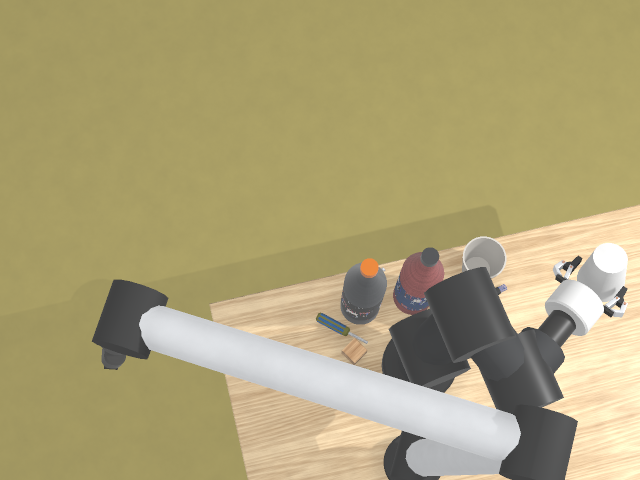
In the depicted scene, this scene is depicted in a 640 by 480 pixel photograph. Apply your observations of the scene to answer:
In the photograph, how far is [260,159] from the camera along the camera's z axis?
3031 millimetres

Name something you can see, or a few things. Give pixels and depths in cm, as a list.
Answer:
- block (354,351): 207.2 cm
- bottle (417,280): 192.5 cm

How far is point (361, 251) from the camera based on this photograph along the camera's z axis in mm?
2966

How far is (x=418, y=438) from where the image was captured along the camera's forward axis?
6.283 ft

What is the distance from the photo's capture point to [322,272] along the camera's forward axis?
2.95 m

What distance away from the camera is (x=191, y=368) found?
2.87 metres

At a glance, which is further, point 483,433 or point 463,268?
point 463,268

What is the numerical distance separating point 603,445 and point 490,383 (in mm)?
445

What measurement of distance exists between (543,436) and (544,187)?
5.632ft

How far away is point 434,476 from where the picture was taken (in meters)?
1.91

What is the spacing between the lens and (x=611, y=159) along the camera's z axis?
3.05 m

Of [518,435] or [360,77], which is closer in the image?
[518,435]

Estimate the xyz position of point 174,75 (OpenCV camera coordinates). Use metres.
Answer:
(-0.407, -0.461, 3.094)

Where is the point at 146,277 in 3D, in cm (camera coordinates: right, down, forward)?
(-46.1, 10.0, 293.6)

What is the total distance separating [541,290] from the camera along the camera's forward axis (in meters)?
2.15

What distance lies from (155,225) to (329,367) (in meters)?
1.59

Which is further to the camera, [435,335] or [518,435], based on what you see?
[435,335]

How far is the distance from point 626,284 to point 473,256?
0.30 metres
